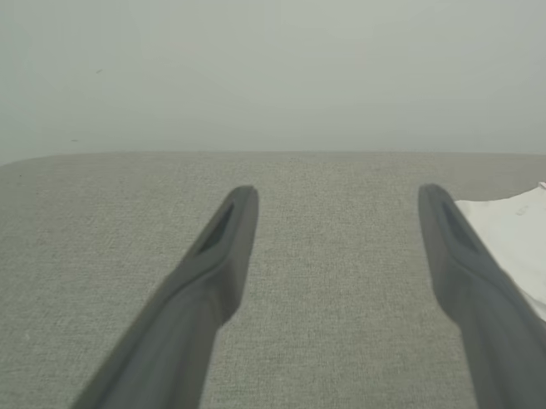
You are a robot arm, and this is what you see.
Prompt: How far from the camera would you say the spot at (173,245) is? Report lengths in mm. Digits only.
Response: 330

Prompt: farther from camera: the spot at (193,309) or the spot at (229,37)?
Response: spot at (229,37)

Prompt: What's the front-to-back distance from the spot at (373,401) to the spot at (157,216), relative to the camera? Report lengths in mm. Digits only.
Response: 152

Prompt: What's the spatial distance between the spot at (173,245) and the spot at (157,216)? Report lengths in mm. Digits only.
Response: 47

